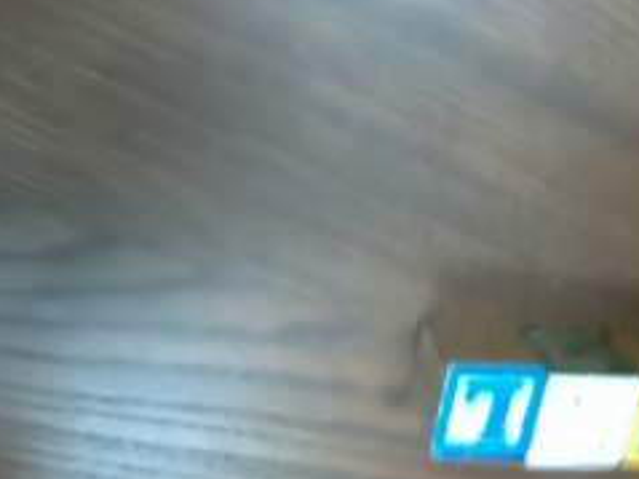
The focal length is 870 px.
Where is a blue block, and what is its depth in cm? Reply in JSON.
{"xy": [493, 392], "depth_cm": 25.1}
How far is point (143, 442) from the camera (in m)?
0.28
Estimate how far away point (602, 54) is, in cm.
24.1
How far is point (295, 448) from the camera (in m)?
0.29
